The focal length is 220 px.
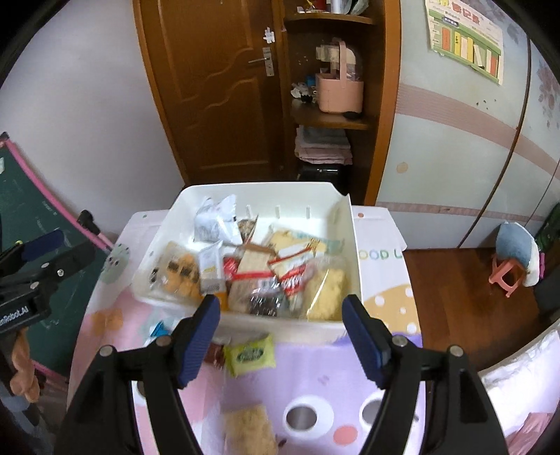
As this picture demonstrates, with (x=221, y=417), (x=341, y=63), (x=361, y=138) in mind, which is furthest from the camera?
(x=361, y=138)

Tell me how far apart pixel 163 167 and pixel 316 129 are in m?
1.072

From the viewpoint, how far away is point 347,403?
0.215m

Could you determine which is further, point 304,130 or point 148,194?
point 148,194

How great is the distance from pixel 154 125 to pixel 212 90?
466 millimetres

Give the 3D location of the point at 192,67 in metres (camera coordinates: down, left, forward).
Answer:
(-1.073, 0.545, 0.912)

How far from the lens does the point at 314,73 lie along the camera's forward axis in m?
0.930

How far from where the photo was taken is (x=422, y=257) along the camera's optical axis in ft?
3.647

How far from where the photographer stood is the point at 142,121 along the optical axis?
99.3 cm

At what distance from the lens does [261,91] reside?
1.064m

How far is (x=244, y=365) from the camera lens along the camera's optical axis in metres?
0.251

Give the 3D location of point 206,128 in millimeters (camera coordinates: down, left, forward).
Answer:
(-775, 510, 1270)

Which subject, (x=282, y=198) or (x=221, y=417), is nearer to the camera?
(x=221, y=417)

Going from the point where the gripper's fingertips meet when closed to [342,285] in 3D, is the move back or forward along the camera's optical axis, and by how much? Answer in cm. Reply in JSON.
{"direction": "forward", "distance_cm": 14.9}

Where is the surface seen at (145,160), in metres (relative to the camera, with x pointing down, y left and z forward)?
(-0.520, 0.867, 1.100)

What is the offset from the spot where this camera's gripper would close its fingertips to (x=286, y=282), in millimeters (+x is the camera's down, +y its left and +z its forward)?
(21, -8, 169)

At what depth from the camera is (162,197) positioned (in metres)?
1.352

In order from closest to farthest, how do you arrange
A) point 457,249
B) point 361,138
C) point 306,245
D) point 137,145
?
point 306,245
point 361,138
point 137,145
point 457,249

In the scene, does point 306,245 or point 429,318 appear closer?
point 306,245

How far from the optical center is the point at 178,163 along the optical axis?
4.818ft

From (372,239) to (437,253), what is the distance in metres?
1.112

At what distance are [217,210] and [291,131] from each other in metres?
1.112

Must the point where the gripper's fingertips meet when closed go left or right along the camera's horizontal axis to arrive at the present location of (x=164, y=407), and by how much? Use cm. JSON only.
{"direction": "left", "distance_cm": 3.4}

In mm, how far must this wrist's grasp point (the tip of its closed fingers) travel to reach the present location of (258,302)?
174

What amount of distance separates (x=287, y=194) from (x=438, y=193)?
848 mm

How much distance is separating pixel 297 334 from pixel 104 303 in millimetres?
412

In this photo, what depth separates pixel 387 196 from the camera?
854 millimetres
